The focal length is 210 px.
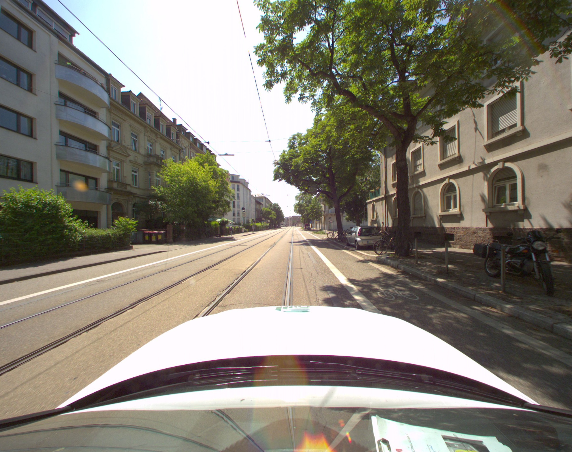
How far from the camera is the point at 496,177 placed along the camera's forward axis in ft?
30.9

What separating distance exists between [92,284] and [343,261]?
8017 millimetres

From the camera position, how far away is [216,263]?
854cm

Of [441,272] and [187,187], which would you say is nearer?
[441,272]

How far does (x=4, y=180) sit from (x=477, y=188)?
25766 mm

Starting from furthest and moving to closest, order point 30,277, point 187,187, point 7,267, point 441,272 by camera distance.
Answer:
point 187,187
point 7,267
point 30,277
point 441,272

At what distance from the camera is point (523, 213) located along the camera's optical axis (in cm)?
823

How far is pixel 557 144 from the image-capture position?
23.4 feet

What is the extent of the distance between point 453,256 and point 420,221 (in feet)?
22.8

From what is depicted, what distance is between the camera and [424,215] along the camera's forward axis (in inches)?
565

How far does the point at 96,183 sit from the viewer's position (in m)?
18.8

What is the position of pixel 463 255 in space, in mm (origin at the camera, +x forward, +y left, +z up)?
(8711, -7076, -1248)

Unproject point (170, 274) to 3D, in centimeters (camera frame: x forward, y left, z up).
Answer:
(668, 372, -152)

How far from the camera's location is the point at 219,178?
86.8 feet

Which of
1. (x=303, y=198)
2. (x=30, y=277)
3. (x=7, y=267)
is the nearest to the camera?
(x=30, y=277)

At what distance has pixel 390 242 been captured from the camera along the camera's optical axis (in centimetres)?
1032

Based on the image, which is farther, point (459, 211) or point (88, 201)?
point (88, 201)

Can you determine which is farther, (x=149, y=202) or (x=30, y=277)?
(x=149, y=202)

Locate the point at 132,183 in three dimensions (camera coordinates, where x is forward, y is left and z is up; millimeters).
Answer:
(23390, 17154, 4460)

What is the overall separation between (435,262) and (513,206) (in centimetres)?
429

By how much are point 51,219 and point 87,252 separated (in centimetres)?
258

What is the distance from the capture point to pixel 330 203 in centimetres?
2532

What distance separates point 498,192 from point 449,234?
329 cm
